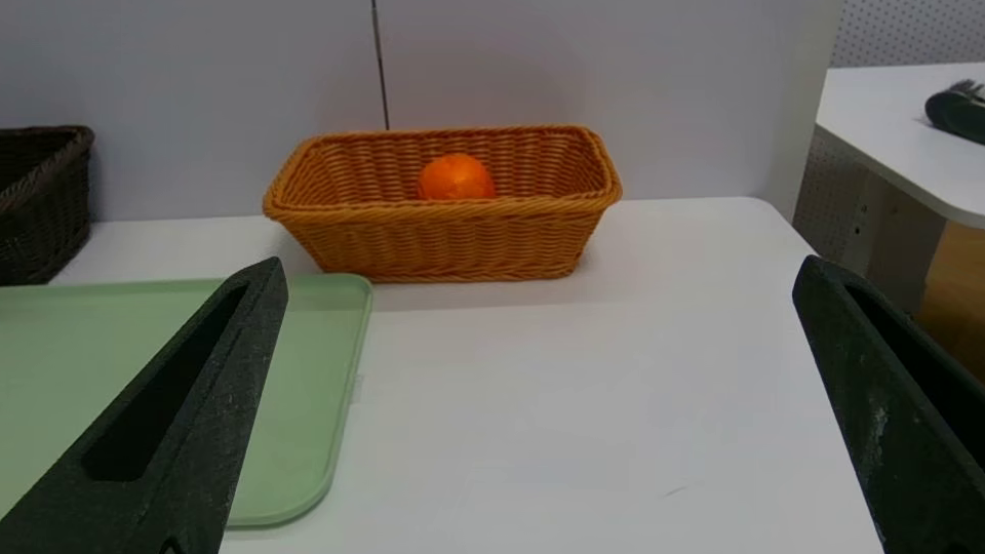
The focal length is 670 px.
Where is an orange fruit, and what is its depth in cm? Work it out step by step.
Position in the image: (455, 175)
Endpoints: (420, 178), (488, 174)
Apparent size = sqrt((488 - 420)^2 + (178 - 174)^2) = 68 px
True size: about 6.1 cm
Distance = focal length * true size / apparent size = 670 * 6.1 / 68 = 60.1 cm
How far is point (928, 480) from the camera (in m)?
0.079
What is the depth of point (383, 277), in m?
0.585
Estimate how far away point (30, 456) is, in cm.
41.7
